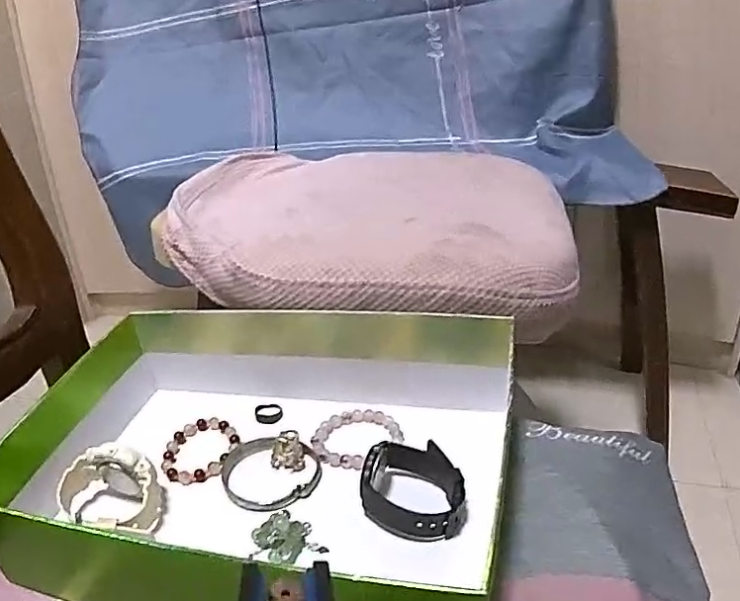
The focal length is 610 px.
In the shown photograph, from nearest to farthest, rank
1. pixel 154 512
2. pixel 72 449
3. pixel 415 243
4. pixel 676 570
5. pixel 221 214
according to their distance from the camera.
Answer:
pixel 676 570 < pixel 154 512 < pixel 72 449 < pixel 415 243 < pixel 221 214

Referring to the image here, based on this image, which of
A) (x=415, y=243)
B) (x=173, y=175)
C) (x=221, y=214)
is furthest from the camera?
(x=173, y=175)

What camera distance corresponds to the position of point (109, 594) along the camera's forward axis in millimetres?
249

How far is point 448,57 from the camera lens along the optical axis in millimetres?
979

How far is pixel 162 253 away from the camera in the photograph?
561 mm

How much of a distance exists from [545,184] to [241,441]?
45.0cm

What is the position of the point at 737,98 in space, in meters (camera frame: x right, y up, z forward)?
(0.664, 0.397, 0.914)

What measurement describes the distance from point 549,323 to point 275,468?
0.235 m

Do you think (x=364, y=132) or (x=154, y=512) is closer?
(x=154, y=512)

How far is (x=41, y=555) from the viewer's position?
249 millimetres

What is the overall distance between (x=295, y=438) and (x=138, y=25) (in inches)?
37.11

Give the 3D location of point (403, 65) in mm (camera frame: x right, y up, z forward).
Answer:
(65, 407, 995)

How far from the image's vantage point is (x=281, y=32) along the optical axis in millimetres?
993

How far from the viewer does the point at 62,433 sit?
1.140ft

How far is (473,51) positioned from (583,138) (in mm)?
228

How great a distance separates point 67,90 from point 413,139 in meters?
0.789

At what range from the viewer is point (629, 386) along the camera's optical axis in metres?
1.142

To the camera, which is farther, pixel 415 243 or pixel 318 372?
pixel 415 243

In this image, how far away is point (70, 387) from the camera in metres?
0.358

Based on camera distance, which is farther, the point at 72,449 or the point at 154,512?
the point at 72,449

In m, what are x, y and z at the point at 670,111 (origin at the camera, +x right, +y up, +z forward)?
(0.536, 0.360, 0.961)

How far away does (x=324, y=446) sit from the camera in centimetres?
37.5

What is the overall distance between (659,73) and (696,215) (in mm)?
275
